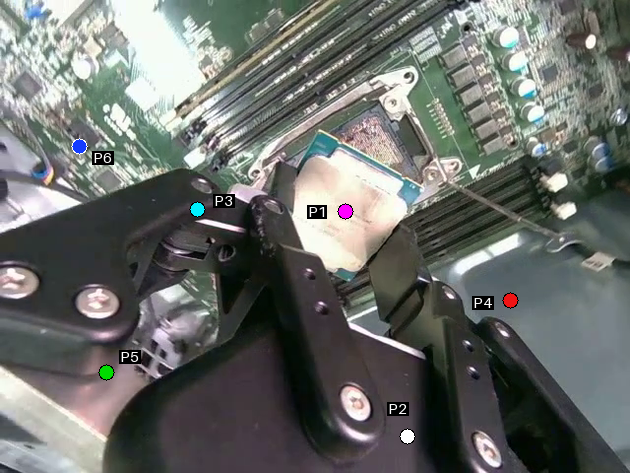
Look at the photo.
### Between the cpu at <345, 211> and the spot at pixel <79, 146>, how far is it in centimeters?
15.9

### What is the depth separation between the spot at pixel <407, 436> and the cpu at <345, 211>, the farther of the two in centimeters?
7.7

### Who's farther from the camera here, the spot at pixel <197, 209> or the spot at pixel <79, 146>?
spot at pixel <79, 146>

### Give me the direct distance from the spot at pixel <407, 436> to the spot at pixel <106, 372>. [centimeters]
5.4

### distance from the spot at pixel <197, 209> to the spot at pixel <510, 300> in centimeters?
18.4

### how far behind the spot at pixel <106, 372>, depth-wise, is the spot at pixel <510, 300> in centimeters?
15.1

